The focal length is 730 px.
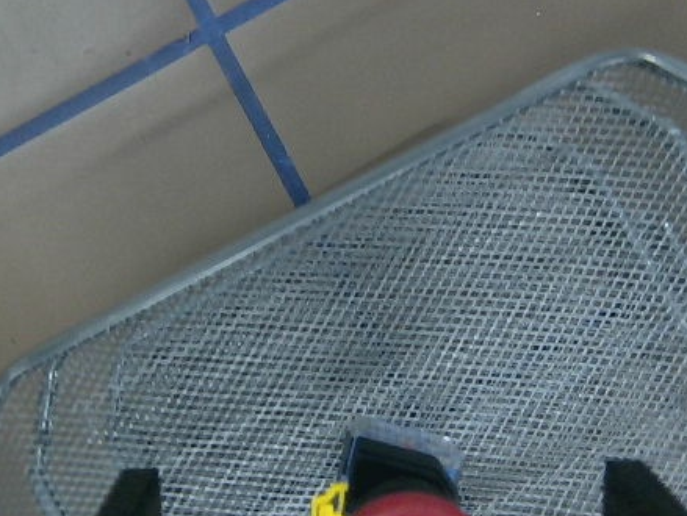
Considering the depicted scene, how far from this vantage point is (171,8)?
0.385 metres

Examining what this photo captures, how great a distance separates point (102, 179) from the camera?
15.45 inches

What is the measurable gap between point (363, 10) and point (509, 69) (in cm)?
8.4

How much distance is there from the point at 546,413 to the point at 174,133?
24.4 centimetres

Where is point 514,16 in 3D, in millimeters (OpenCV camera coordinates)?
(91, -129, 384)

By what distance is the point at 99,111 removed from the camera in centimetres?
39.0

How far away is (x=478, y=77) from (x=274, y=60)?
10.9cm

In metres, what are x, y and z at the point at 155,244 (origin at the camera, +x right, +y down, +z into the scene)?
(-0.103, -0.007, 0.395)

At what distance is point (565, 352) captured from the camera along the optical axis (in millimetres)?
380

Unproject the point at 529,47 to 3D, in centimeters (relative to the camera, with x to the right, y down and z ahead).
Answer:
(9.9, -11.2, 38.5)

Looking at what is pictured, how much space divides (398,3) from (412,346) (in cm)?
18.2

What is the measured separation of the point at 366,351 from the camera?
385 mm

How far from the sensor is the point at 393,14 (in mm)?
384

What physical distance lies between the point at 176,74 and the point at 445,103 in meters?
0.146

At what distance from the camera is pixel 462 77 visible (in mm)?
386

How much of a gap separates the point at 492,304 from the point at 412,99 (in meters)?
0.116

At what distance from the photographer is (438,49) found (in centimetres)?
38.5

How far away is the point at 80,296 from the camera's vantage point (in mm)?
398
